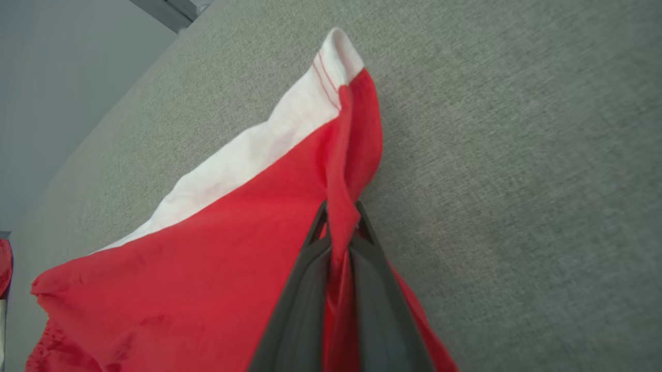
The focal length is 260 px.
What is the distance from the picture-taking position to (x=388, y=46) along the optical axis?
132 mm

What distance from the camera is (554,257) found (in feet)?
0.30

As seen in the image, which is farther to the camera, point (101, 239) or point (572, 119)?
point (101, 239)

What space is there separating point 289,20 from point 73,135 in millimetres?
656

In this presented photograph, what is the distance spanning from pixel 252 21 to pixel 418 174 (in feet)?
0.53

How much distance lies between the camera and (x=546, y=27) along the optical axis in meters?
0.11

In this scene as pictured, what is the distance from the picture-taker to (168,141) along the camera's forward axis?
19.3 centimetres

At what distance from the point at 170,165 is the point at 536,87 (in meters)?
0.22

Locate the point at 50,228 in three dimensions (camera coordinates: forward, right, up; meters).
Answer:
(0.271, -0.315, -0.050)

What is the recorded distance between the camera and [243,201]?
0.472ft

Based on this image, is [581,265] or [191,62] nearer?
[581,265]

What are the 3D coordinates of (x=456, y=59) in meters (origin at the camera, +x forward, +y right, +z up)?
(0.118, 0.059, 0.058)

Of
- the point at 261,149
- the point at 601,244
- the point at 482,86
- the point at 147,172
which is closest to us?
the point at 601,244

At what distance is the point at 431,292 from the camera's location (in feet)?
0.35

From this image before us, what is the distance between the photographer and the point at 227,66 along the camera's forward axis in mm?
182

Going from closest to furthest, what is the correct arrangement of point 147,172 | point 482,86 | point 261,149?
point 482,86 → point 261,149 → point 147,172

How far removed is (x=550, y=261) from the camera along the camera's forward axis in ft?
0.31

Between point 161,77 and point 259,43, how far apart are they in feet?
0.36

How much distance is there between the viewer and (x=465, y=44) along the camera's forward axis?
0.385 ft

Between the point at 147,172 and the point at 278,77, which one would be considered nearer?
the point at 278,77

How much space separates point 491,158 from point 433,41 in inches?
2.52

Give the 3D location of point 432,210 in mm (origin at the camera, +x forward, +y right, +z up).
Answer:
(111, 44, -12)

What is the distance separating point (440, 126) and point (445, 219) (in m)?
0.04
